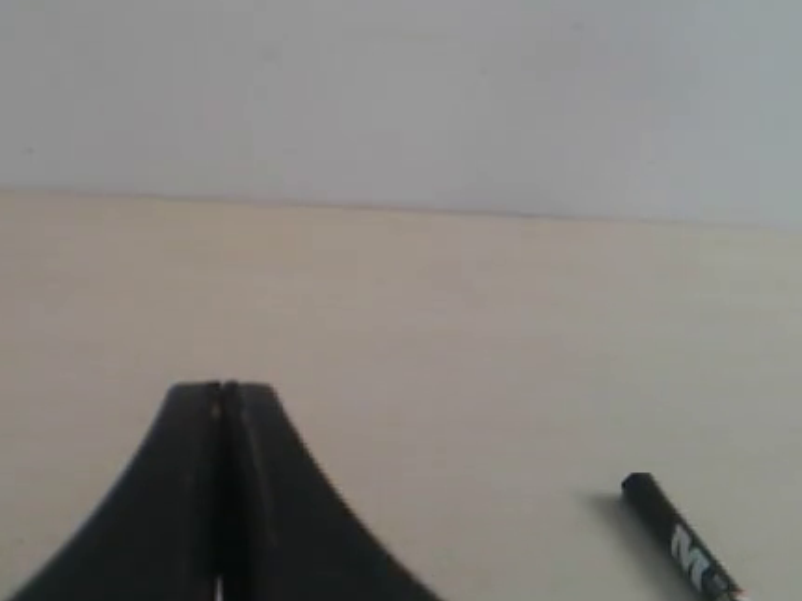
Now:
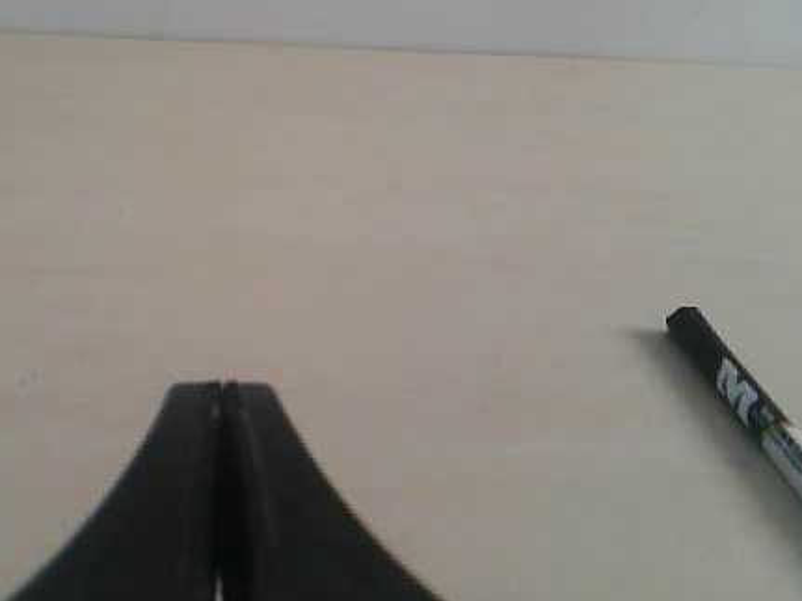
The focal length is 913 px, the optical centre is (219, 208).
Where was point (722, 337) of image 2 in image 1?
[674, 504]
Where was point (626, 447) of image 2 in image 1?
out of view
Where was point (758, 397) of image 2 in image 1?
[709, 564]
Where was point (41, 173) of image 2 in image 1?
[21, 333]
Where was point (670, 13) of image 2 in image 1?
[617, 175]
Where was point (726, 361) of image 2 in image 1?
[679, 528]
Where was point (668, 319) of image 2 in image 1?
[623, 483]
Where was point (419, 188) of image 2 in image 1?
[384, 347]
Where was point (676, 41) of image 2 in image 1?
[624, 201]
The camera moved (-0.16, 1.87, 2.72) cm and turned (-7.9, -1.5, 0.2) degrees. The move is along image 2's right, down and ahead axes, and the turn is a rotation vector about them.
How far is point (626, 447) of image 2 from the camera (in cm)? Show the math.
Match in image 1: out of view, so can't triangulate
Depth ≈ 37.2 cm
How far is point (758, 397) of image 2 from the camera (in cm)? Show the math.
Match in image 1: (709, 564)
Lens distortion: too large to triangulate
Depth ≈ 38.8 cm
